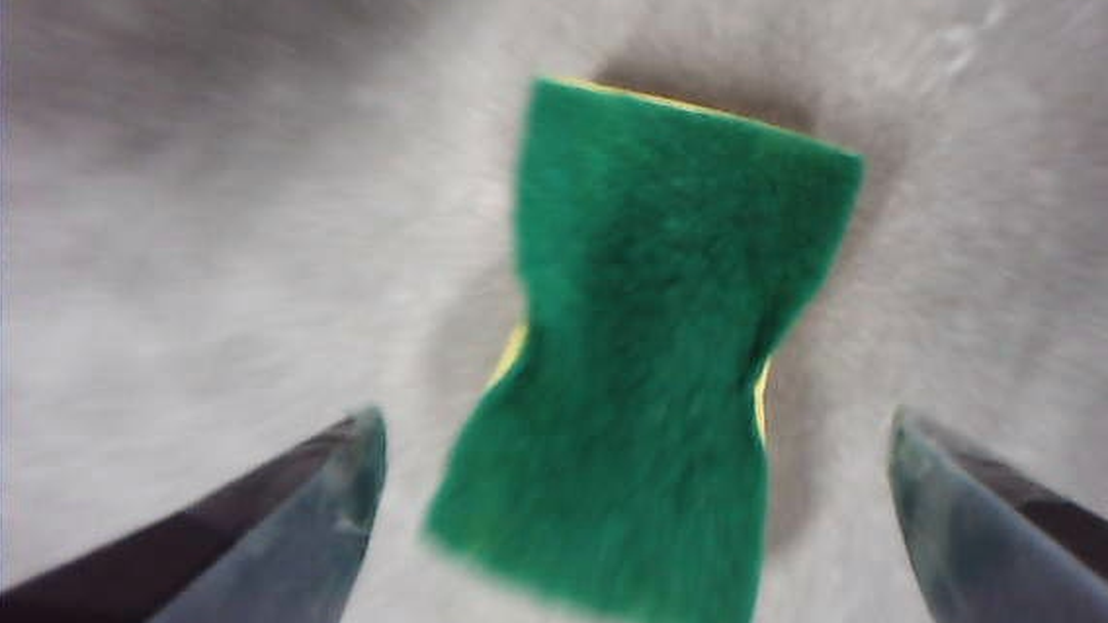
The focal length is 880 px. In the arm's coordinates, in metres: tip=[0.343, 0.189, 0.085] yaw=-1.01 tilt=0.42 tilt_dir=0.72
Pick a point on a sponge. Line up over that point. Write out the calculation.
Sponge: at (682, 225)
Going straight down, the gripper lands at: (649, 404)
Offset right in the image ~ 0.006 m
Offset up in the image ~ 0.034 m
Image right, in the arm's axes = (cos(yaw), sin(yaw)) = (cos(-1.01), sin(-1.01)) = (0.532, -0.847)
Image up, in the arm's axes = (-sin(yaw), cos(yaw)) = (0.847, 0.532)
Move = offset right * image right + offset up * image up = 0.006 * (0.532, -0.847) + 0.034 * (0.847, 0.532) = (0.032, 0.013) m
Target = tip + move = (0.343, 0.189) + (0.032, 0.013) = (0.375, 0.202) m
Length of the move = sqrt(0.032**2 + 0.013**2) = 0.035 m
Lined up to begin with (within 0.02 m)? 0.035 >= 0.02, so no
